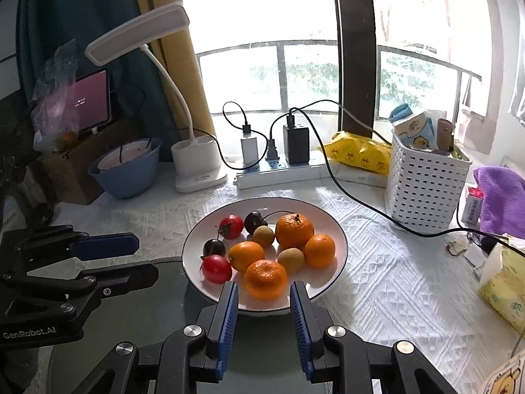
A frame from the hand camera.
<question>Placing cropped thumbnails of the orange at pixel (x=265, y=278) and the yellow packet at pixel (x=361, y=152) side by side in their original left-to-right order, which would be at the left end, the yellow packet at pixel (x=361, y=152) or the orange at pixel (x=265, y=278)?
(A) the orange
(B) the yellow packet</question>
<answer>(A)</answer>
<question>If y increases upward from the bottom of the image, is the y of the yellow packet at pixel (x=361, y=152) minus the y of the orange at pixel (x=265, y=278) positive or negative?
(A) positive
(B) negative</question>
<answer>(A)</answer>
<question>To bring the orange at pixel (x=265, y=278) horizontally closer to the yellow packet at pixel (x=361, y=152), is moving it rightward in the image the wrong way?
(A) yes
(B) no</question>
<answer>(B)</answer>
